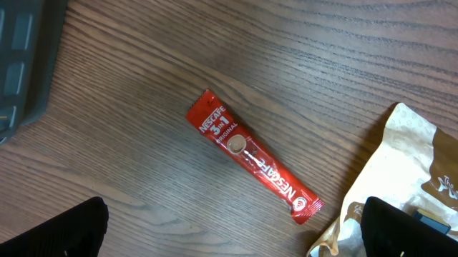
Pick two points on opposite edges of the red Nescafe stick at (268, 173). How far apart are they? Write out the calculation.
True size ≈ 15.5 cm
Endpoints: (196, 102), (311, 216)
Size in the image = sqrt((311 - 196)^2 + (216 - 102)^2) = 162 px
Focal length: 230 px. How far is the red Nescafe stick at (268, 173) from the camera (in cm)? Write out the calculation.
Depth = focal length * true size / size in the image = 230 * 15.5 / 162 = 22.0 cm
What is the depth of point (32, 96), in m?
0.202
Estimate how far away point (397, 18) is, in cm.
18.1
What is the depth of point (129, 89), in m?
0.217
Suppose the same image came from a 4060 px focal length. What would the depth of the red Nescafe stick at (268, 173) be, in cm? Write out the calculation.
Depth = focal length * true size / size in the image = 4060 * 15.5 / 162 = 388.5 cm
